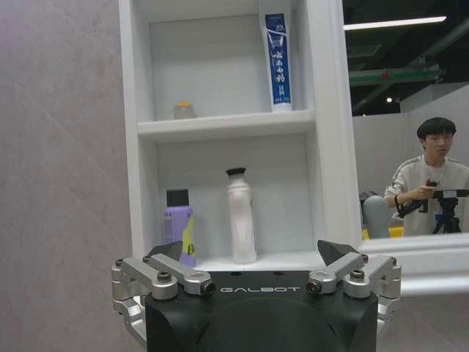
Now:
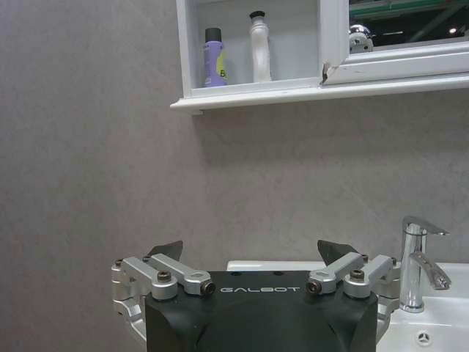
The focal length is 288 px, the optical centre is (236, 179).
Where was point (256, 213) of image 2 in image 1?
out of view
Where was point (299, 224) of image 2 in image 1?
out of view
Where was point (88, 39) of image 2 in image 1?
[4, 176]
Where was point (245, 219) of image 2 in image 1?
out of view
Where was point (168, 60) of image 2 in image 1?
[115, 209]
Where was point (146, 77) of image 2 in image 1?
[84, 229]
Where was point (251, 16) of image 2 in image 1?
[228, 173]
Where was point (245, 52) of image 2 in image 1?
[220, 206]
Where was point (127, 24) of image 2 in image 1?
[61, 160]
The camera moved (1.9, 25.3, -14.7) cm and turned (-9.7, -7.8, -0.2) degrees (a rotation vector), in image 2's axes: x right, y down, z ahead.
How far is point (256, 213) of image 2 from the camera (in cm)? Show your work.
Match in image 1: out of view, so can't triangulate
Estimated depth ≈ 69.4 cm
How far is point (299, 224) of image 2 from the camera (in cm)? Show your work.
Match in image 1: out of view, so can't triangulate
Estimated depth ≈ 67.7 cm
